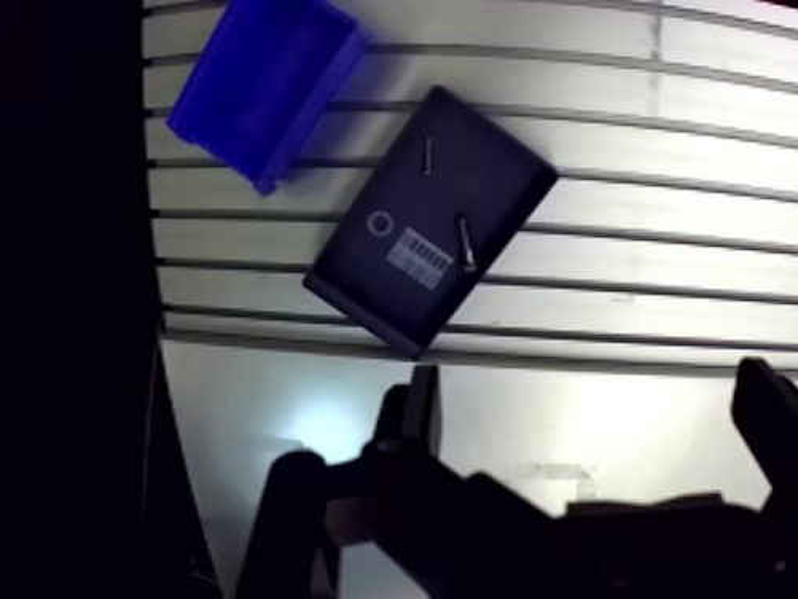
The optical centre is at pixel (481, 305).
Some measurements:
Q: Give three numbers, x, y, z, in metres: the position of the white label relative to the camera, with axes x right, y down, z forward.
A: (-0.052, -0.044, 0.535)
